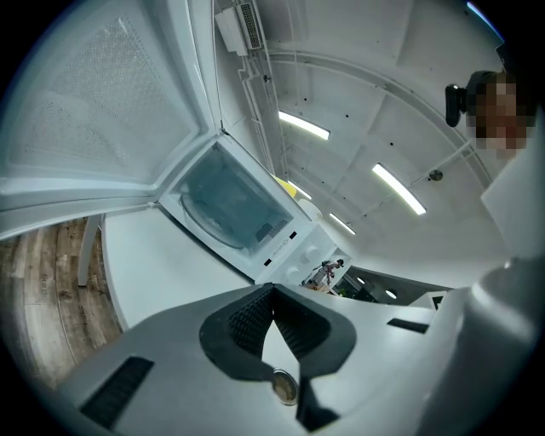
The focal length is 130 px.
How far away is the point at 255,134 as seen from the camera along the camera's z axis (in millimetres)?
3416

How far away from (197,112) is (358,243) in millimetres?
5887

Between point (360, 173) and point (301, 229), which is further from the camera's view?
point (360, 173)

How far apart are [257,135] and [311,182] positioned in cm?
242.2

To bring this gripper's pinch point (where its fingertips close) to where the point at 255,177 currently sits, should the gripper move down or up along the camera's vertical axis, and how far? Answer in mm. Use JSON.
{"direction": "up", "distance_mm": 150}

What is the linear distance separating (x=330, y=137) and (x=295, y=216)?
10.563 ft

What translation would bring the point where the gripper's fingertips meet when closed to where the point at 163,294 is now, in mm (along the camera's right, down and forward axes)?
(-148, 45, 10)

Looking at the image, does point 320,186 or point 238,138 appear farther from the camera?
point 320,186

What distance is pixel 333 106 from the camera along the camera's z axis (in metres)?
1.943

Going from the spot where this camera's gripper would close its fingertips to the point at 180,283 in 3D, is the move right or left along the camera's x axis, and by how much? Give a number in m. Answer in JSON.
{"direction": "left", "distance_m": 0.150}

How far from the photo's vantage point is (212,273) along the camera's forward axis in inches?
9.65

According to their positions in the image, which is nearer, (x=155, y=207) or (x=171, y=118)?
(x=171, y=118)

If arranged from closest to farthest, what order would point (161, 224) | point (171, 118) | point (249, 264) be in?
point (171, 118) < point (161, 224) < point (249, 264)

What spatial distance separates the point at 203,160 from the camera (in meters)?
0.287

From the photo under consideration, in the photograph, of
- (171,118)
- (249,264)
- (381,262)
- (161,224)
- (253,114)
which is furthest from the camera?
(381,262)

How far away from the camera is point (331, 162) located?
3.201 meters

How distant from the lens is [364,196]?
3197mm

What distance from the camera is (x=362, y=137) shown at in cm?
207.9

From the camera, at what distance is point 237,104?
2.376 meters

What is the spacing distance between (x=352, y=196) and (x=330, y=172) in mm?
982

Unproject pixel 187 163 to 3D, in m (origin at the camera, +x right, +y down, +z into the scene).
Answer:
(-0.195, -0.123, 0.247)

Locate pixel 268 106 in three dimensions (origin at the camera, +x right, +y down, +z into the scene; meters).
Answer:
(-0.133, -2.664, 2.535)

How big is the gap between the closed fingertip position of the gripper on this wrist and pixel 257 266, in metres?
0.240

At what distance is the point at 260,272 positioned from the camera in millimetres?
336

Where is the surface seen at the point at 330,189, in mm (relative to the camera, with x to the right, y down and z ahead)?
(1881, -933, 4031)

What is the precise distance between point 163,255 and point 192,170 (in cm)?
21.2

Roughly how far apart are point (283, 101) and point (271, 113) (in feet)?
1.370
